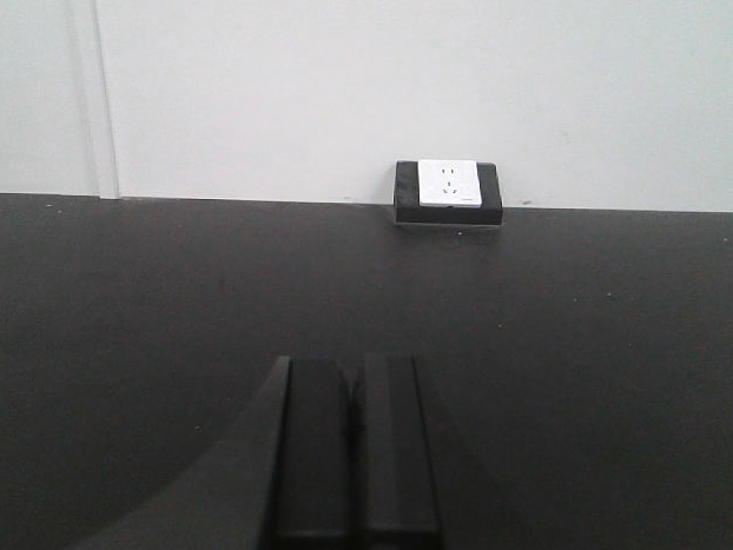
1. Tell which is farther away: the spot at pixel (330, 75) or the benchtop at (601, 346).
spot at pixel (330, 75)
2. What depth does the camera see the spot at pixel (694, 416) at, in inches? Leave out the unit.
17.1
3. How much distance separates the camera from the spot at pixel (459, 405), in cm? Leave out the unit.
43.1
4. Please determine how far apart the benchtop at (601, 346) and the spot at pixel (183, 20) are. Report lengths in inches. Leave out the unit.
26.3
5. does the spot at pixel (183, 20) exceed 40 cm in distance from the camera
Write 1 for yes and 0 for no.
1
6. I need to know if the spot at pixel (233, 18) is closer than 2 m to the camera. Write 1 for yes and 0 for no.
1
